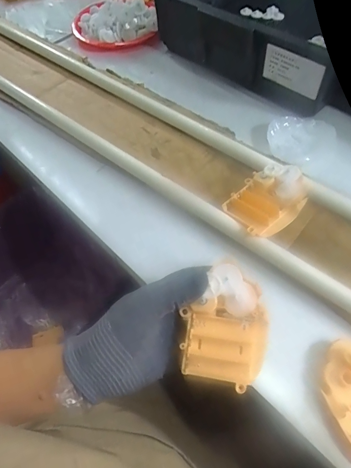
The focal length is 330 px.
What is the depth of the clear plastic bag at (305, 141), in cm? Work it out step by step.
Edge pixels: (266, 138), (336, 138)
Actual size ≈ 9.5 cm
Apparent size = 336 - 266 = 70 px
Distance = focal length · actual size / apparent size = 330 · 9.5 / 70 = 44.8 cm
